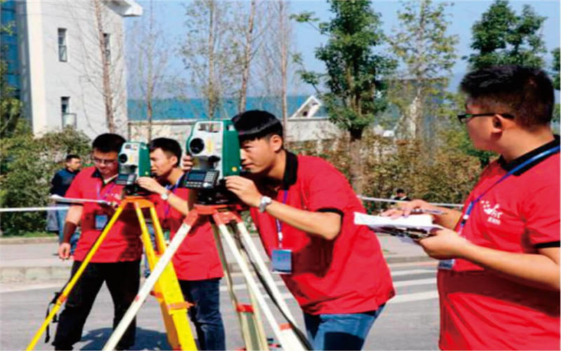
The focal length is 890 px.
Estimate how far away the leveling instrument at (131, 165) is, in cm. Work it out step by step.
Endpoints: (137, 141), (131, 195)
Physical size: about 37.6 cm
Size in pixels = sqrt((137 - 131)^2 + (195 - 141)^2) = 54 px
Depth = focal length * physical size / size in pixels = 890 * 37.6 / 54 = 619.7 cm
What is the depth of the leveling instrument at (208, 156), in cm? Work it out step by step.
Endpoints: (212, 119), (212, 204)
Physical size: about 37.2 cm
Size in pixels = 204 - 119 = 85 px
Depth = focal length * physical size / size in pixels = 890 * 37.2 / 85 = 389.5 cm
